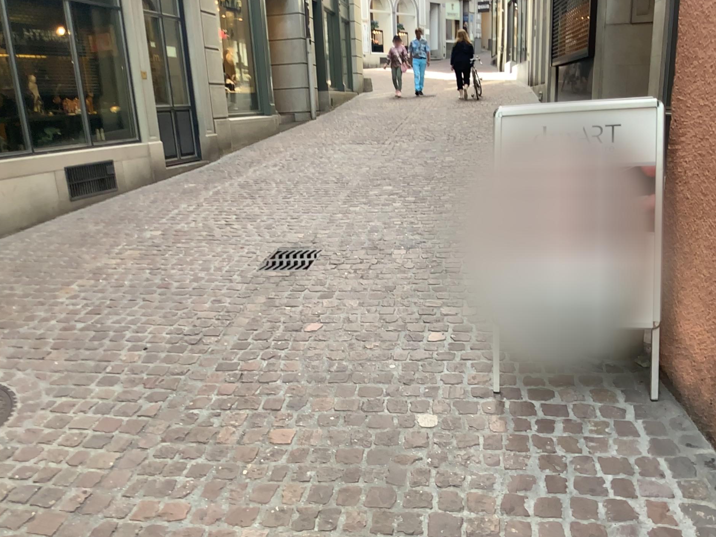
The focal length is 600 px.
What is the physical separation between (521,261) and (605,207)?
0.38 meters

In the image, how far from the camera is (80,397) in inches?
107

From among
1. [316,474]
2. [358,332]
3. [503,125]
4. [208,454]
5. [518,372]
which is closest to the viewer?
[316,474]

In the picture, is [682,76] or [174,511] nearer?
[174,511]

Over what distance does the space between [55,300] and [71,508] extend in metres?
2.07

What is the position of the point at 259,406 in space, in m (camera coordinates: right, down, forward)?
(-0.42, 0.59, 2.56)

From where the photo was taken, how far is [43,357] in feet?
10.1

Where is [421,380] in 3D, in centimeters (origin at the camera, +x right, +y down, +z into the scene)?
(28, 49, 264)

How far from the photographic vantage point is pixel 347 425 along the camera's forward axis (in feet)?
7.78

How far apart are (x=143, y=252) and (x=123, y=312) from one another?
1146 millimetres

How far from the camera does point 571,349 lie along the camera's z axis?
2748 millimetres

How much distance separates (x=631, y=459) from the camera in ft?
6.70

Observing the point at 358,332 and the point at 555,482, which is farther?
the point at 358,332

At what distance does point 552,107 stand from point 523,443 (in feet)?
4.21

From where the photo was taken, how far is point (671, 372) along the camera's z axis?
7.61 ft

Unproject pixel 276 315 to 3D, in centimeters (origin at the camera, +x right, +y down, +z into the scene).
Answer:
(-46, 27, 342)

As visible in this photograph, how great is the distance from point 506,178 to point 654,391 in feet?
3.31

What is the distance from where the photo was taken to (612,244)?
2364 mm

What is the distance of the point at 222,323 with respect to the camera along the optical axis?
3.36 metres

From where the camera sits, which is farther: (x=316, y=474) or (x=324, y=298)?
(x=324, y=298)

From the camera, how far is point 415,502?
76.3 inches

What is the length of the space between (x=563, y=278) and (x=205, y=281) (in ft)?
7.93

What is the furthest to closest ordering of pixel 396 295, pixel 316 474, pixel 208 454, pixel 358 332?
pixel 396 295 > pixel 358 332 > pixel 208 454 > pixel 316 474
